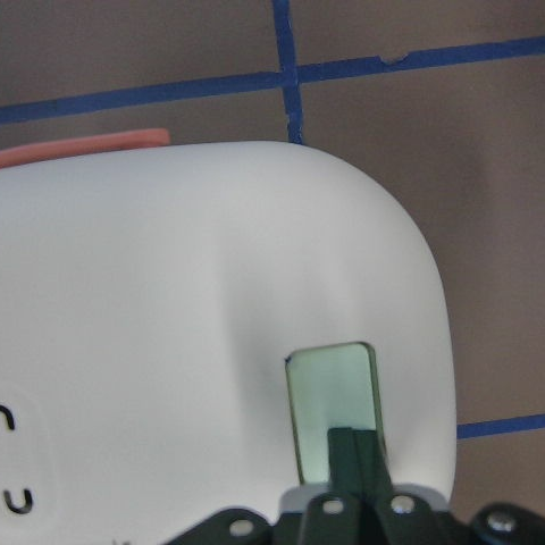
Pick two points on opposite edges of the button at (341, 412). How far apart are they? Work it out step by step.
Physical size: about 2.6 cm
Edge pixels: (292, 418), (381, 408)
Size in pixels = sqrt((381 - 292)^2 + (418 - 408)^2) = 90 px
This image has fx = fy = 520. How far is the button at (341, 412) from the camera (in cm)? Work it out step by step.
Distance from the camera = focal length * physical size / size in pixels = 520 * 2.6 / 90 = 15.0 cm
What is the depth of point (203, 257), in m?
0.145
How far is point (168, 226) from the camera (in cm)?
14.5
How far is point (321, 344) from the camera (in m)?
0.148
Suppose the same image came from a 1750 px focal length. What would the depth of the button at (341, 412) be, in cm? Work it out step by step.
Distance from the camera = focal length * physical size / size in pixels = 1750 * 2.6 / 90 = 50.6 cm
